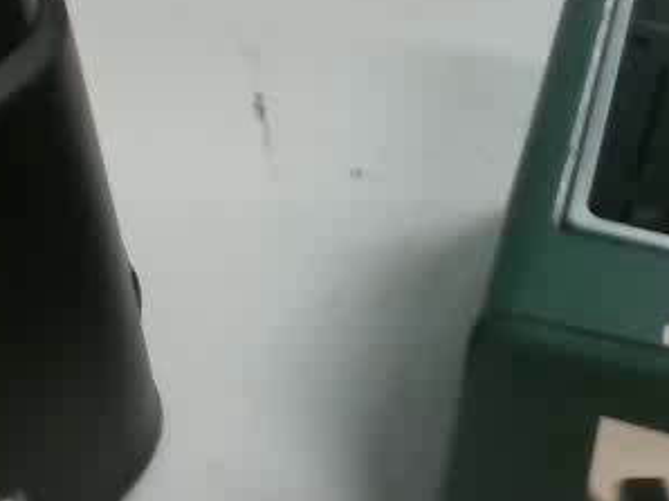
Query: How far away from the viewer does the point at 546,367 sit?
Result: 34 centimeters
Query: Which one's nearer, the point at 625,281 or the point at 176,82?
Result: the point at 625,281
Query: What's the camera depth reading for the point at 48,32?
Result: 36 centimeters
Query: Where along the depth axis is the point at 342,367, counting from the camera?
Result: 53 centimeters
Query: In this image, is the point at 292,383 over 89 centimeters away from the camera? Write 1 for yes and 0 for no.
Result: 0
Query: Work out how far the point at 613,394 is from the camera's viewpoint.
Result: 34 centimeters
